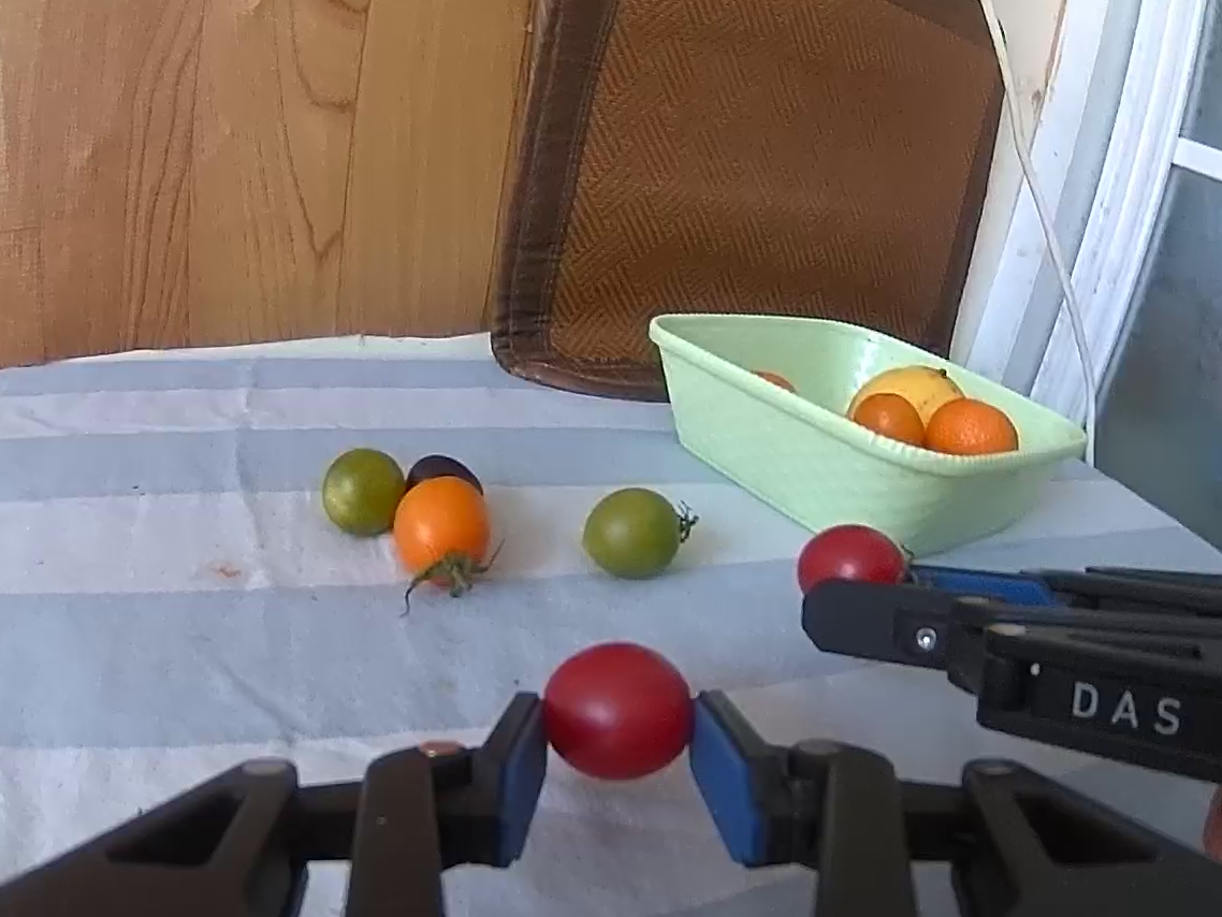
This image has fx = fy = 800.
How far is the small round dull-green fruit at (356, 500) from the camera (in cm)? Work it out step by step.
Real span ≈ 2.9 cm
Edge pixels: (344, 531), (378, 450)
Apparent span = √((378 - 344)² + (531 - 450)²) = 88 px
Distance from the camera = focal length · real span / apparent span = 800 · 2.9 / 88 = 26.4 cm
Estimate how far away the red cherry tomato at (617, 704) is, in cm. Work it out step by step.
Real span ≈ 2.7 cm
Edge pixels: (617, 642), (617, 779)
Apparent span = 779 - 642 = 137 px
Distance from the camera = focal length · real span / apparent span = 800 · 2.7 / 137 = 15.8 cm
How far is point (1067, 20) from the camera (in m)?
0.51
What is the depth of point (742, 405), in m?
0.32
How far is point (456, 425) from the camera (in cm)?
35.6
